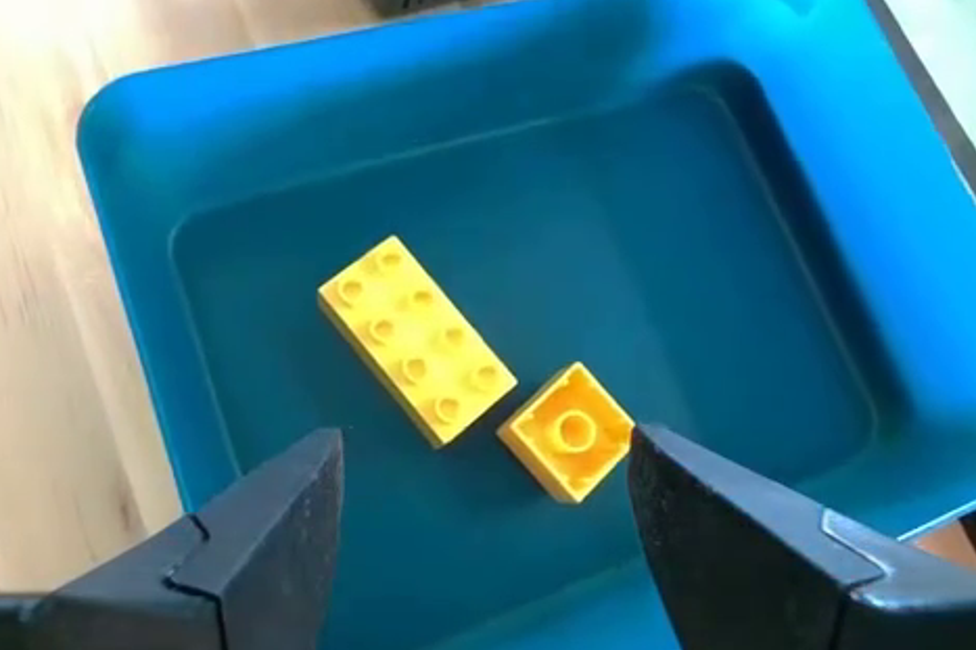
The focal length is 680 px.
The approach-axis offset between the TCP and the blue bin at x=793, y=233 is 0.183 meters.
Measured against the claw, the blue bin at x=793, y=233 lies right.
